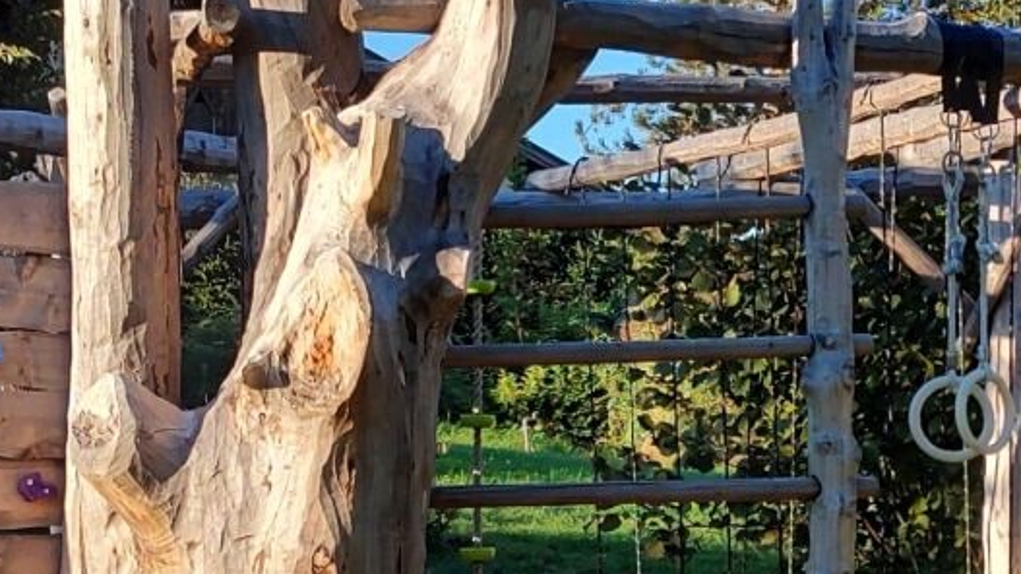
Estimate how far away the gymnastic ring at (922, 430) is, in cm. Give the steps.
Endpoints: (947, 372), (947, 464)
True size ≈ 23.2 cm
Size in pixels = 464 − 372 = 92 px
Focal length ≈ 2060 px
Depth = focal length × true size ÷ size in pixels = 2060 × 23.2 ÷ 92 = 519.5 cm
